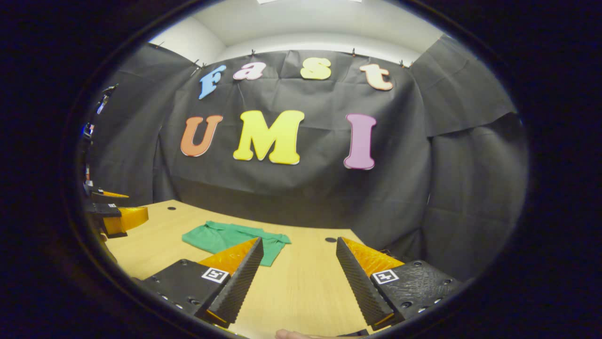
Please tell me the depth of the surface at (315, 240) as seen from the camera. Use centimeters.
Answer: Depth: 59.0 cm.
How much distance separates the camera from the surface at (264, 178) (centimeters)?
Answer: The surface at (264, 178) sits about 70.8 cm away.
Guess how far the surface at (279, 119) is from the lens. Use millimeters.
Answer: Depth: 736 mm.
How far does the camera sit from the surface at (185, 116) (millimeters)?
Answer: Close to 801 mm.
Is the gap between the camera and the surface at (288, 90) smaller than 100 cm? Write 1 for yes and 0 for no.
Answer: 1
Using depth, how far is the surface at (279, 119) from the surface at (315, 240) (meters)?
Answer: Close to 0.685 m.
